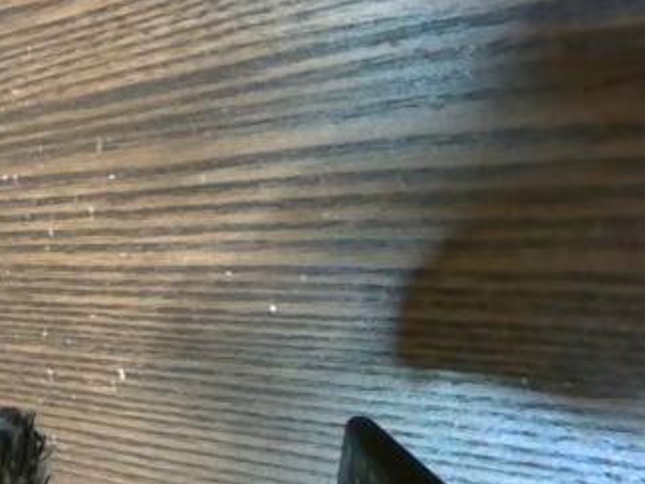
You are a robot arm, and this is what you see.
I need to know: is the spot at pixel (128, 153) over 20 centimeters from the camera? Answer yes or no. No
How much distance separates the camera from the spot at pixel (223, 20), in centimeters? It's roughly 10.4 centimeters from the lens.
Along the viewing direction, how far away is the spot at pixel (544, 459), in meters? The spot at pixel (544, 459) sits about 0.112 meters away.
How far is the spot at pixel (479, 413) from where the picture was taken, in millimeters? I'd estimate 113 millimeters.
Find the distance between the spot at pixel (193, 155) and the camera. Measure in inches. 4.5 inches, roughly.
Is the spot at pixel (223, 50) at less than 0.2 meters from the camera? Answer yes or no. Yes
